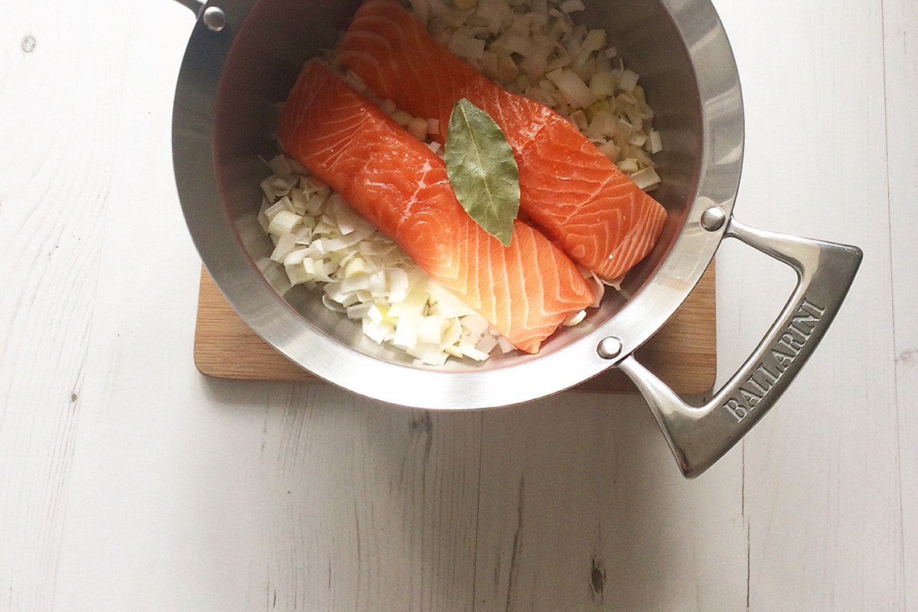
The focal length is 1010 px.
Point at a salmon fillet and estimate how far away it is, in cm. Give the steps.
Position in the image: (428, 212)
Opposite edges: (291, 93), (561, 322)
Span in pixels = √((561 − 291)² + (322 − 93)²) = 354 px
Physical span ≈ 15.0 cm
Distance from the camera = focal length × physical span / span in pixels = 1010 × 15.0 / 354 = 42.8 cm
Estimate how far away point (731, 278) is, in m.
0.47
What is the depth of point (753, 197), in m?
0.48
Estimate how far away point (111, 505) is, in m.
0.47
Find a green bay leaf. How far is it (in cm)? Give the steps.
Position in the image: (483, 170)
Opposite edges: (460, 100), (506, 245)
Span in pixels = √((506 − 460)² + (245 − 100)²) = 152 px
Physical span ≈ 6.3 cm
Distance from the camera = focal length × physical span / span in pixels = 1010 × 6.3 / 152 = 41.9 cm
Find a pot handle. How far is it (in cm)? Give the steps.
Position in the image: (766, 358)
Opposite edges: (675, 455), (834, 244)
Span in pixels = √((834 − 675)² + (455 − 244)²) = 264 px
Physical span ≈ 9.7 cm
Distance from the camera = focal length × physical span / span in pixels = 1010 × 9.7 / 264 = 37.1 cm
